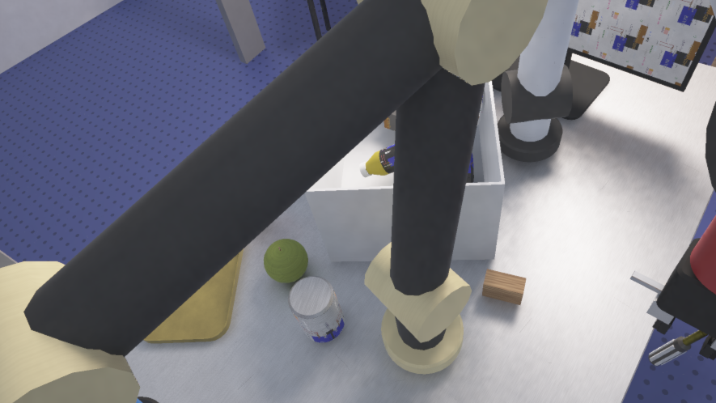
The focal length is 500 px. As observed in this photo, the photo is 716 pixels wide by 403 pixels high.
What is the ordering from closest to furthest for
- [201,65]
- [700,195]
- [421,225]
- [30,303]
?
[30,303] → [421,225] → [700,195] → [201,65]

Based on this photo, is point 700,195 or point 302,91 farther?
point 700,195

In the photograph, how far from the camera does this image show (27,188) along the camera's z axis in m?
2.397

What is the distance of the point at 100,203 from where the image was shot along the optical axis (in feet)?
7.440

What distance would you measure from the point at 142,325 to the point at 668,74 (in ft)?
3.235

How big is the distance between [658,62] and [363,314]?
713 millimetres

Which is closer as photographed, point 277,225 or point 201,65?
point 277,225

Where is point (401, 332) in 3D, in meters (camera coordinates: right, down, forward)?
(0.067, 0.199, 0.769)

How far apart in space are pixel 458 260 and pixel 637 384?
985 mm

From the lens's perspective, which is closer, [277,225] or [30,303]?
[30,303]

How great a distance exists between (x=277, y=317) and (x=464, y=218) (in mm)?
375

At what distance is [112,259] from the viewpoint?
0.335 m

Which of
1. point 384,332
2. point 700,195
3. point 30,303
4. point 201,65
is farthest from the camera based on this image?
point 201,65

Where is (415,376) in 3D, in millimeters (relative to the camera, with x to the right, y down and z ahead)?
(92, 279, 803)

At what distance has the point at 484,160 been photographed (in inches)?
39.04

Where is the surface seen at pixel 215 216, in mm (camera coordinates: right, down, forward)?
(-96, 10, 340)

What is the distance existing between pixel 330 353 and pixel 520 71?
1.949 ft

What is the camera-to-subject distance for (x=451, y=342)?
2.597ft

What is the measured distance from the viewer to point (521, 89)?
911 mm

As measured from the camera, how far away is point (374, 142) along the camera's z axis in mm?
1111

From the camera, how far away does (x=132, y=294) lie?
33.6cm

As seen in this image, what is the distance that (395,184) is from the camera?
0.534m

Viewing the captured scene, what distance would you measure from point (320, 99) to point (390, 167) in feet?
2.046
